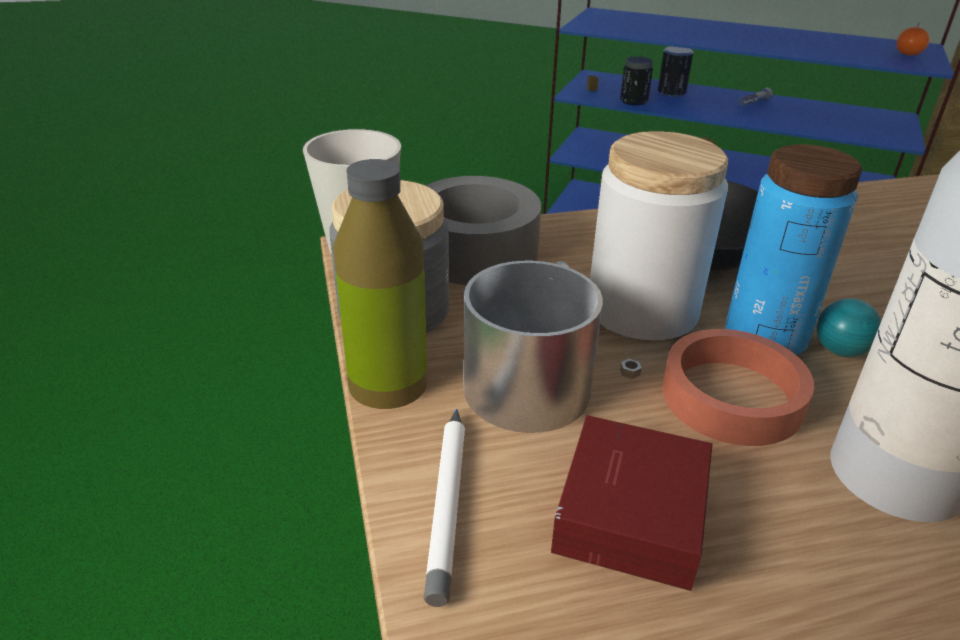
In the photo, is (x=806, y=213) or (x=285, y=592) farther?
(x=285, y=592)

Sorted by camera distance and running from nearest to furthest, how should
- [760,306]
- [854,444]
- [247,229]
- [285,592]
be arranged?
[854,444] → [760,306] → [285,592] → [247,229]

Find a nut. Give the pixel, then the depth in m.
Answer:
(630,368), 0.530 m

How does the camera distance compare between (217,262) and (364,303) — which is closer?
(364,303)

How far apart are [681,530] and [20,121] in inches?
116.75

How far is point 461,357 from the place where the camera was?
1.763ft

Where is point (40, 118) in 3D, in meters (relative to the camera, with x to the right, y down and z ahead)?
(-1.574, -0.722, 2.671)

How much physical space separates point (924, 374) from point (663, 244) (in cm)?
18.0

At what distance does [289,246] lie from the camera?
1.937m

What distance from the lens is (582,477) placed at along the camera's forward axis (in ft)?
1.323

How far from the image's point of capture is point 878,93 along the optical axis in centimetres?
306.3

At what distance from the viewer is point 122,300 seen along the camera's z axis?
1.718 meters

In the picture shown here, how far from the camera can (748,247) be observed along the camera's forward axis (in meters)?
0.517

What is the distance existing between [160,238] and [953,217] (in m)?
1.940

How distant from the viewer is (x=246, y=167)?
234.6 cm

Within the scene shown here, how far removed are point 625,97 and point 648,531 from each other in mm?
1649

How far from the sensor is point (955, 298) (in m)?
0.352

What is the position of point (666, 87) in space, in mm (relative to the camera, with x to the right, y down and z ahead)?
(479, -597, 1916)
